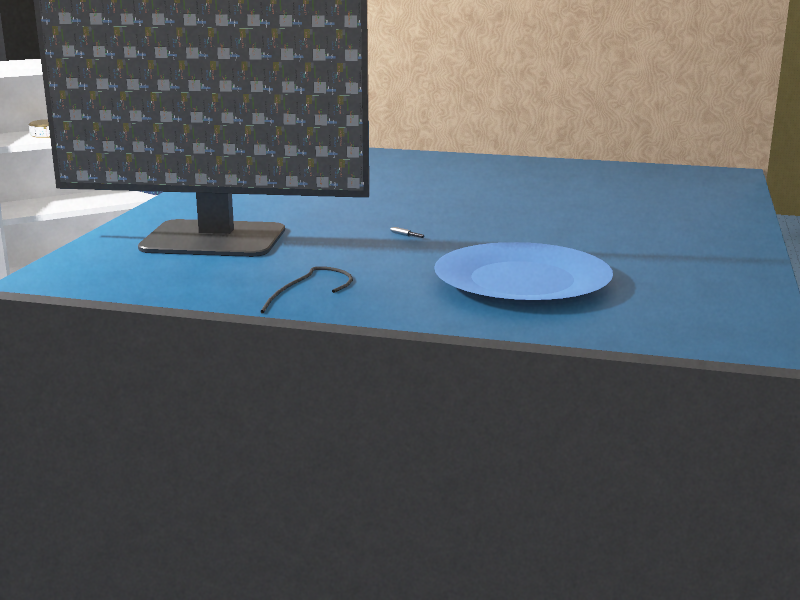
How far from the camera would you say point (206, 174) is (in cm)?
170.4

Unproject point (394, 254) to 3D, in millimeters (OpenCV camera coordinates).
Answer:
(-9, -74, 1673)

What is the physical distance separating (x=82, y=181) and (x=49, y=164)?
119.1 cm

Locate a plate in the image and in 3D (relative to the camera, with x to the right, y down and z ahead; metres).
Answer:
(523, 271), at (0.190, -0.044, 1.581)

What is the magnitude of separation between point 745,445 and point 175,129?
1.112 metres

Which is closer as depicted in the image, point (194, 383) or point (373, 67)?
point (194, 383)

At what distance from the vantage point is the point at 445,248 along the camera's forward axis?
170.3 cm

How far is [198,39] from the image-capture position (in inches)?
64.06

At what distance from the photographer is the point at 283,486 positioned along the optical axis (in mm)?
1025

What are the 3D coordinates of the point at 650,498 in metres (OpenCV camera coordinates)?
(0.226, 0.179, 0.928)

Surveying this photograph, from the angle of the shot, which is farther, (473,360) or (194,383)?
(194,383)

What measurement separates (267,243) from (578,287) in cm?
52.3

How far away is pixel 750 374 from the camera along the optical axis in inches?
34.06

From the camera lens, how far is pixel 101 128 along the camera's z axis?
169.6cm

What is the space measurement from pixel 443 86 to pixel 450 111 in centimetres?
5.9

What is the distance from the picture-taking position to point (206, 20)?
1.615 meters

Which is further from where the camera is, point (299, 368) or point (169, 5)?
point (169, 5)

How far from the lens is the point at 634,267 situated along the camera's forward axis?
1612 millimetres
